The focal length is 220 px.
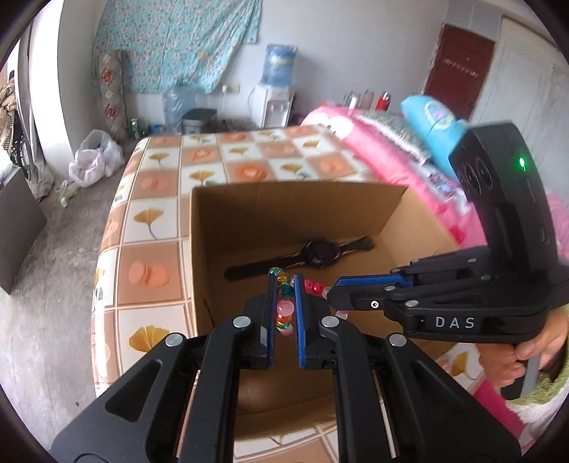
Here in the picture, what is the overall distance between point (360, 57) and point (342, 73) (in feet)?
0.98

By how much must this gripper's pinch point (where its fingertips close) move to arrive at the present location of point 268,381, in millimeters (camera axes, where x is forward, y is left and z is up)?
(58, 18, -128)

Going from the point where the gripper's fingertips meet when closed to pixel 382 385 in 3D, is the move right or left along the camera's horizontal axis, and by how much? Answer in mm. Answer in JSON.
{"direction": "right", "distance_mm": 34}

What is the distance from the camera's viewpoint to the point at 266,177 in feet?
1.43

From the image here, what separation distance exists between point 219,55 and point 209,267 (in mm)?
1796

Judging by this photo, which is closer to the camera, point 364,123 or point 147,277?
point 147,277

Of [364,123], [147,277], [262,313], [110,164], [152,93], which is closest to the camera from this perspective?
[262,313]

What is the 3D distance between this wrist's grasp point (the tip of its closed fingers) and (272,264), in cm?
16.1

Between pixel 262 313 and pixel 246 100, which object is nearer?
pixel 262 313

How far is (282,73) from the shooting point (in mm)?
1443

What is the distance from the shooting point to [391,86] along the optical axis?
1.99m

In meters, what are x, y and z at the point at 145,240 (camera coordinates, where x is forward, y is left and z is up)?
(0.273, 0.207, -0.020)

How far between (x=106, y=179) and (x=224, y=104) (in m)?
1.15

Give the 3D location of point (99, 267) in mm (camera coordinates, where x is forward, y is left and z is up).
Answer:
(225, 268, -58)

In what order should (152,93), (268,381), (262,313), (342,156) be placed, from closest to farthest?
(262,313) → (268,381) → (342,156) → (152,93)

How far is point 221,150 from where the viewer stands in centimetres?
49.0

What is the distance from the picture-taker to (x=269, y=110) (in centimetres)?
162.9

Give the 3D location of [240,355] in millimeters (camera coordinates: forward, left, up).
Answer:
(68, 17, -46)

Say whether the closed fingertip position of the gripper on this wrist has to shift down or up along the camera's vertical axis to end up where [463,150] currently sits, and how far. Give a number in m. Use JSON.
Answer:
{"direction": "up", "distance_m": 0.079}

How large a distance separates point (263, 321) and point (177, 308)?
0.636 ft

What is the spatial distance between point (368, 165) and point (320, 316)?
0.53 metres

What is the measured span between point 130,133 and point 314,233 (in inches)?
71.48

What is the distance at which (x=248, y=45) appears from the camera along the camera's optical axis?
131.0 centimetres

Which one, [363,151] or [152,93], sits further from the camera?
[152,93]

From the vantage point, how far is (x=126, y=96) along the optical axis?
1.17 m

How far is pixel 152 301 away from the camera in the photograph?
0.22m

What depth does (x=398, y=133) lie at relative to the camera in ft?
1.91
